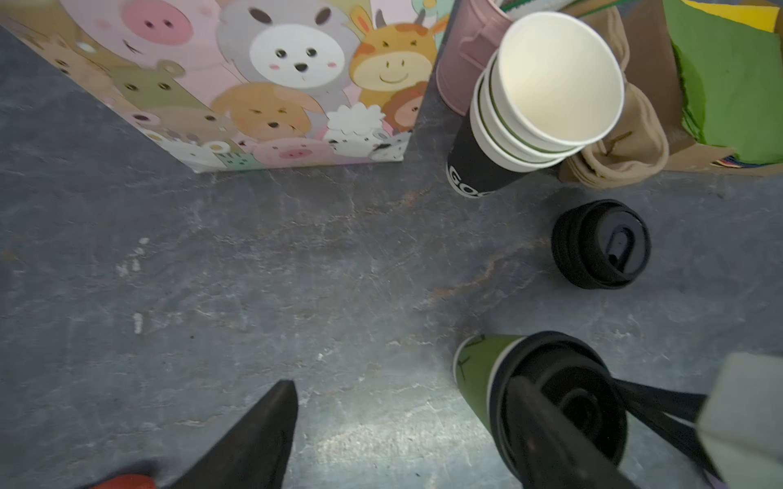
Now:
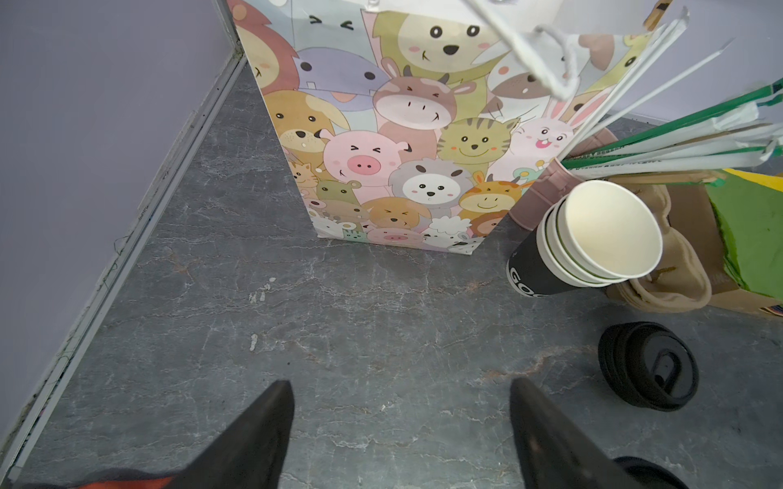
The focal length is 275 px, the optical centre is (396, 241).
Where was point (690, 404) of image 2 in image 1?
[640, 275]
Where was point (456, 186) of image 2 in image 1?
[334, 45]
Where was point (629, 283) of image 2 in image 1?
[582, 158]
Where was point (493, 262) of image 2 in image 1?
[430, 165]
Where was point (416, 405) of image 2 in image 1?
[358, 344]
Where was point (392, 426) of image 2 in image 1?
[334, 372]
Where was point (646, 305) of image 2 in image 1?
[601, 181]
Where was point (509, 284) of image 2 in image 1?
[450, 187]
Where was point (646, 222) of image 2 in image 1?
[604, 63]
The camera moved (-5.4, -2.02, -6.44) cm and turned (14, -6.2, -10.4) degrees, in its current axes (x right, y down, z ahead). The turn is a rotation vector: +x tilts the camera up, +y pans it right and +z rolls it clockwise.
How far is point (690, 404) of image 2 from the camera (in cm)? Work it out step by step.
Match in image 1: (640, 275)
Lens distortion: small, but non-square pixels can throw off triangulation
Estimated depth: about 33.5 cm
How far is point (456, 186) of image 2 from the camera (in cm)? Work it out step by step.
Match in image 1: (334, 45)
Lens distortion: small, but non-square pixels can throw off triangulation
Estimated depth: about 24.1 cm
